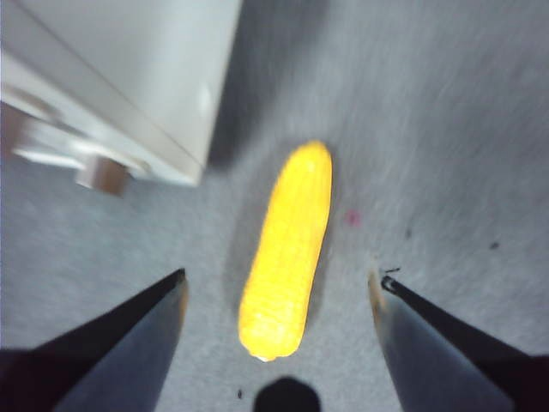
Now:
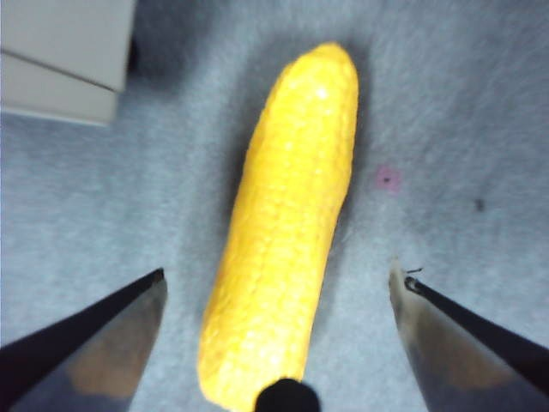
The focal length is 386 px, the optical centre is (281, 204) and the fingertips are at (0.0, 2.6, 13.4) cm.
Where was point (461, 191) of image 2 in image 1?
[396, 225]
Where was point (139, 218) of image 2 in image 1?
[199, 244]
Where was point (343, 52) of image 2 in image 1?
[323, 145]
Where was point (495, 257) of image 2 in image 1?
[421, 265]
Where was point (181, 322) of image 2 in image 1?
[222, 313]
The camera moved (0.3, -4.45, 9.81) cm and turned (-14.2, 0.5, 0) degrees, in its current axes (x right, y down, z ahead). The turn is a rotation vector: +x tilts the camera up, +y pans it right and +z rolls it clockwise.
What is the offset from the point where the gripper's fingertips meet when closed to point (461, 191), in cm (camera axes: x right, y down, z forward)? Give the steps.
Match in image 1: (396, 225)
Lens distortion: small
With the camera's turn undone = (396, 225) rotated by (14.2, -0.5, 0) degrees = (394, 128)
Shift in x = 394 − 461 = -67 px
Pixels from centre = 394 − 281 = 113 px
Depth = (focal length × move right − pixels from centre × move ahead) / shift = (386 × 0.3 − 113 × 9.81) / (-67) = (115.8 − 1108.53) / (-67) = -992.73 / (-67) = 14.8 cm
Right of the camera = (x − centre x) × depth / focal length = (461 − 281) × 14.8 / 386 = 6.9 cm
Down from the camera = (y − centre y) × depth / focal length = (191 − 204) × 14.8 / 386 = -0.5 cm
From the fingertips = (right, down, depth) − fingertips = (6.9, -0.5, 14.8) − (0.0, 2.6, 13.4) = (6.9, -3.1, 1.4) cm
Between the fingers? no
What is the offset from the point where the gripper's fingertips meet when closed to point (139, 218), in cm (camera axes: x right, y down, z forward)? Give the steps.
Match in image 1: (199, 244)
Lens distortion: small
With the camera's turn undone = (199, 244) rotated by (14.2, -0.5, 0) degrees = (195, 148)
Shift in y = 148 − 218 = -70 px
Pixels from centre = 148 − 204 = -56 px
Depth = (focal length × move down − pixels from centre × move ahead) / shift = (386 × (-4.45) − (-56) × 9.81) / (-70) = (-1717.7 − (-549.36)) / (-70) = -1168.34 / (-70) = 16.7 cm
Right of the camera = (x − centre x) × depth / focal length = (139 − 281) × 16.7 / 386 = -6.1 cm
Down from the camera = (y − centre y) × depth / focal length = (218 − 204) × 16.7 / 386 = 0.6 cm
From the fingertips = (right, down, depth) − fingertips = (-6.1, 0.6, 16.7) − (0.0, 2.6, 13.4) = (-6.1, -2.0, 3.3) cm
Between the fingers? no
